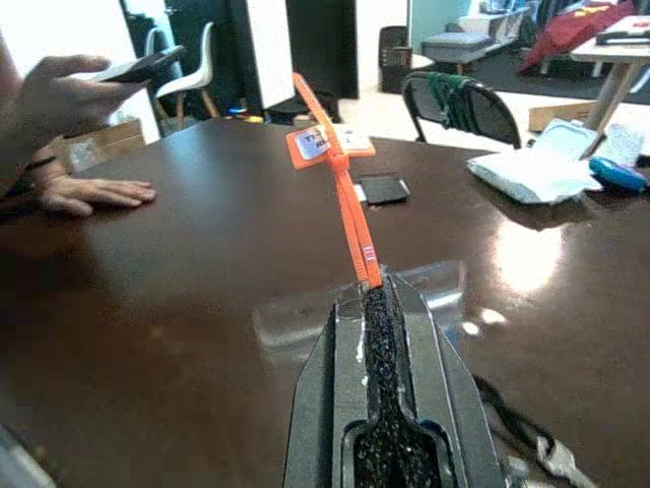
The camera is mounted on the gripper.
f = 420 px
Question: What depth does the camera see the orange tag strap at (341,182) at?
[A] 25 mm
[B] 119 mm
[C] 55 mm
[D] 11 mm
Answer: [B]

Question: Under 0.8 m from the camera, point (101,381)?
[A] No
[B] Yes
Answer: [B]

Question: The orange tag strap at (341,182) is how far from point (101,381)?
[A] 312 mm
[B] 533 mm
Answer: [A]

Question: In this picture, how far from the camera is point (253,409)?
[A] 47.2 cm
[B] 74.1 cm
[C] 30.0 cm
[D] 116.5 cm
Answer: [C]

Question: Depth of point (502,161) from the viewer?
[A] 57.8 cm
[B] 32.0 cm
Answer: [A]

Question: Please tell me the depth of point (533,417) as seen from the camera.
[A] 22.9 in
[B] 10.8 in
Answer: [B]

